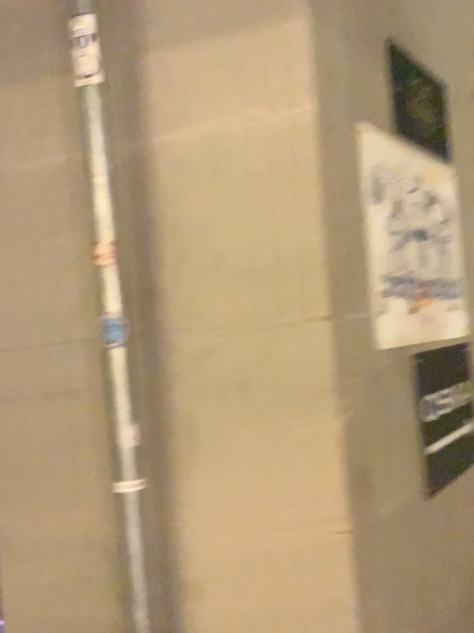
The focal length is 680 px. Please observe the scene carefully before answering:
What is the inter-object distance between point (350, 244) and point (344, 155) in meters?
0.22

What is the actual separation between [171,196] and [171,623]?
1.01 meters

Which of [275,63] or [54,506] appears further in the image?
[54,506]

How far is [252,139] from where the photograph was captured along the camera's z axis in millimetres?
1540

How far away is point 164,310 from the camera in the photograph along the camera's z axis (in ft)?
5.29

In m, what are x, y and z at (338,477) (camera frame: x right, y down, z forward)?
(0.23, 0.36, 1.52)

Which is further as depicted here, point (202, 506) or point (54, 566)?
point (54, 566)

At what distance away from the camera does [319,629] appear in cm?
150

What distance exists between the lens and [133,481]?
5.47ft

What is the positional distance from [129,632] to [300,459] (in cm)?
65

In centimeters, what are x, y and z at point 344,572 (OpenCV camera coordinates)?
(24, 56, 150)

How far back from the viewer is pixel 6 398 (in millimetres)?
1723

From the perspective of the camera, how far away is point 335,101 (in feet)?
5.43

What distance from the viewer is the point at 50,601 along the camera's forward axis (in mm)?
1705

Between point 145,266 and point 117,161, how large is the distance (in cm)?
25

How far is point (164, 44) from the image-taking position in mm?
1602

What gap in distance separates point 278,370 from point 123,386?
0.40 meters

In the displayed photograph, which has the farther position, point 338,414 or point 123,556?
point 123,556

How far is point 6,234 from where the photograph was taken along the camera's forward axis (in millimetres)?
1723

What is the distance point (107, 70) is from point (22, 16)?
15.2 inches

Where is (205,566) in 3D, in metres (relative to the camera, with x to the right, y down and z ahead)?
(-0.07, 0.57, 1.56)
